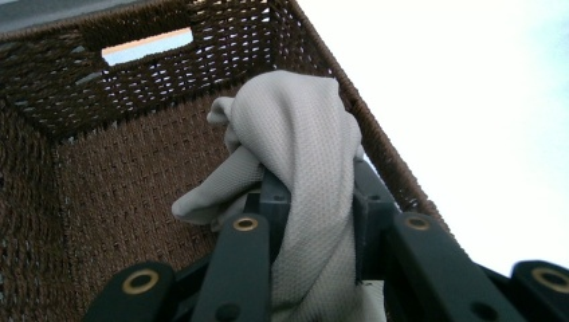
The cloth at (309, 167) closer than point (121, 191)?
yes
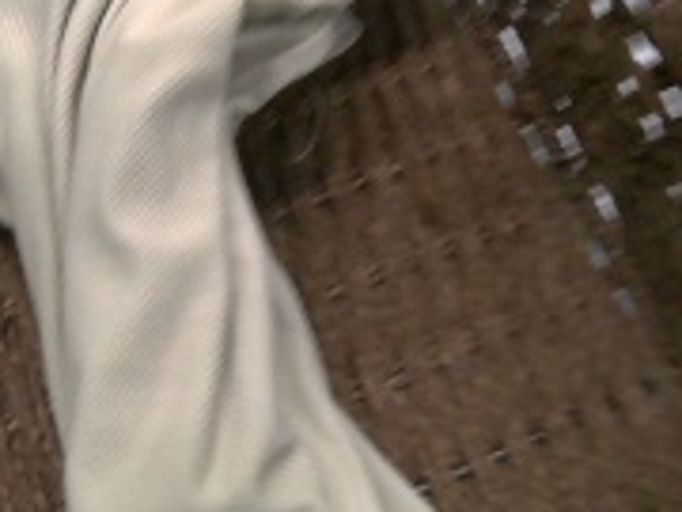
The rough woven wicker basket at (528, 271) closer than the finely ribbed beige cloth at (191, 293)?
no
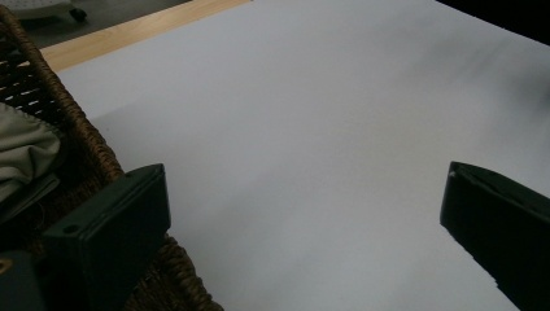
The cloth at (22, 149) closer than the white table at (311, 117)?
yes
